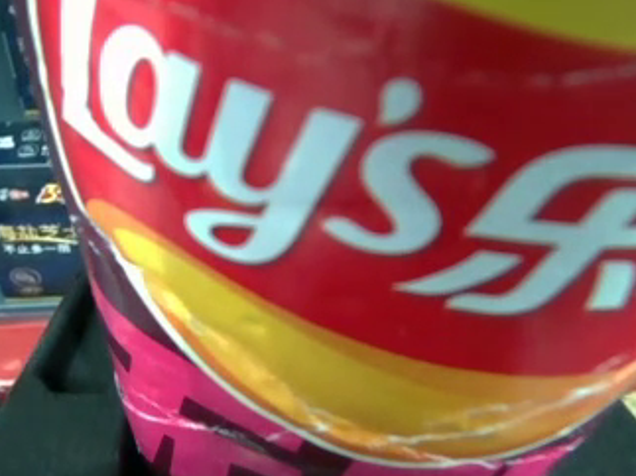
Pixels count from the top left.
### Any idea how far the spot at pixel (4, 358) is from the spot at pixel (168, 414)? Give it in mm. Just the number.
346

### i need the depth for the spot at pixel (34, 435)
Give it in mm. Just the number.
75

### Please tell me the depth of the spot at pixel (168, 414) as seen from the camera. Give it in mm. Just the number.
67

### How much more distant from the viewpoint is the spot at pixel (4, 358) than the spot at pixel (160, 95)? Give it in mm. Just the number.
320

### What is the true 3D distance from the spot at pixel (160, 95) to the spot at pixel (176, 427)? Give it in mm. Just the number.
39

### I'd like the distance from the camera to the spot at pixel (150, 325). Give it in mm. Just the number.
59

